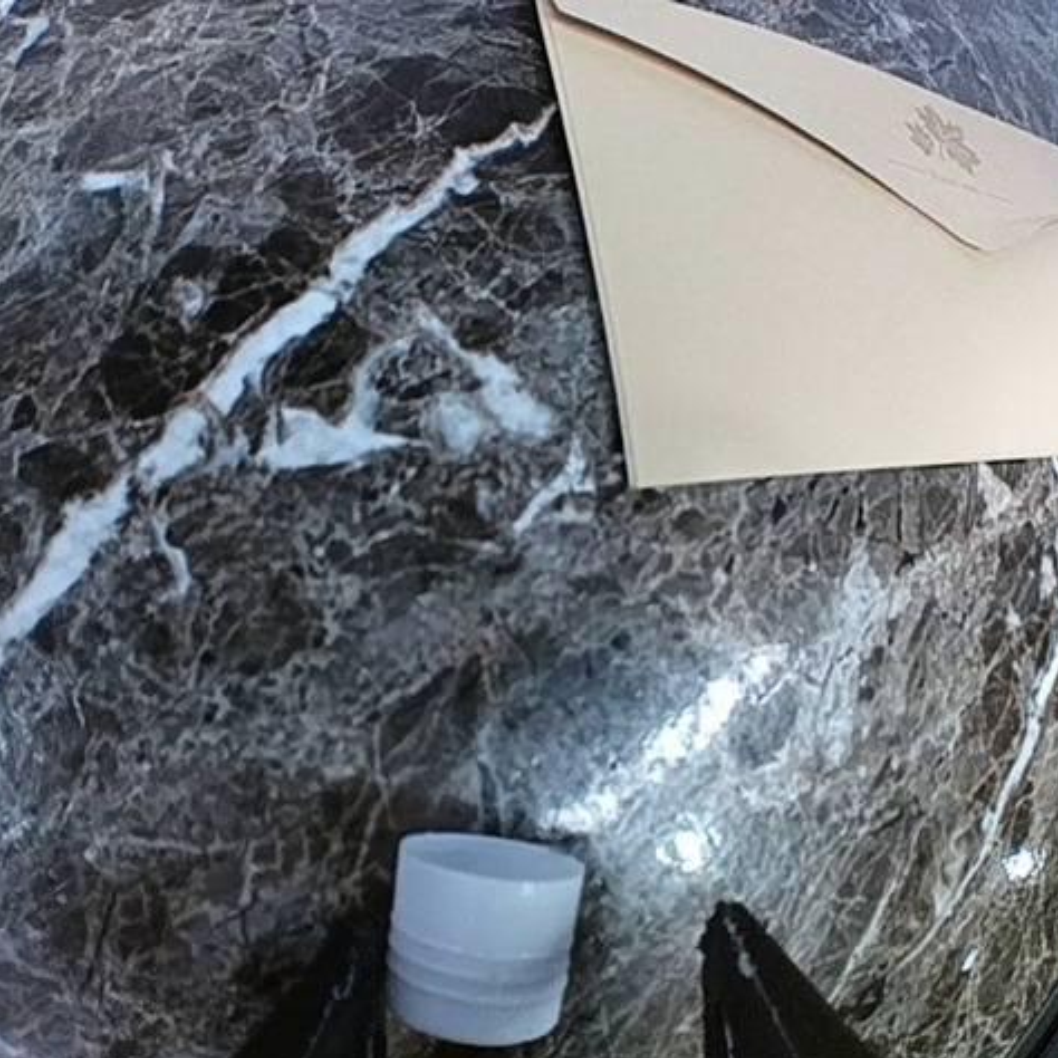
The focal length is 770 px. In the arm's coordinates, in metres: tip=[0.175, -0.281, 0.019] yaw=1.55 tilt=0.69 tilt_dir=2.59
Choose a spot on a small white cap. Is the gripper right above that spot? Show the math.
Small white cap: at (487, 905)
Spot straight below the gripper: (549, 944)
Gap right in the picture ≈ -0.011 m
Gap up in the picture ≈ 0.011 m
Picture right, in the arm's axes = (cos(yaw), sin(yaw)) = (cos(1.55), sin(1.55)) = (0.021, 1.000)
Picture up, in the arm's axes = (-sin(yaw), cos(yaw)) = (-1.000, 0.021)
Move = gap right × picture right + gap up × picture up = -0.011 × (0.021, 1.000) + 0.011 × (-1.000, 0.021) = (-0.011, -0.011) m
Target = tip + move = (0.175, -0.281) + (-0.011, -0.011) = (0.164, -0.292) m
Length of the move = √((-0.011)² + (-0.011)²) = 0.016 m
Lined up (within 0.02 m)? 0.016 < 0.02, so yes
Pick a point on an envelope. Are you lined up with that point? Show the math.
Envelope: at (853, 273)
Spot straight below the gripper: (549, 944)
Gap right in the picture ≈ 0.074 m
Gap up in the picture ≈ 0.115 m
Picture right, in the arm's axes = (cos(yaw), sin(yaw)) = (cos(1.55), sin(1.55)) = (0.021, 1.000)
Picture up, in the arm's axes = (-sin(yaw), cos(yaw)) = (-1.000, 0.021)
Move = gap right × picture right + gap up × picture up = 0.074 × (0.021, 1.000) + 0.115 × (-1.000, 0.021) = (-0.113, 0.076) m
Target = tip + move = (0.175, -0.281) + (-0.113, 0.076) = (0.062, -0.205) m
Length of the move = √((-0.113)² + 0.076²) = 0.136 m
Lined up (within 0.02 m)? 0.136 ≥ 0.02, so no
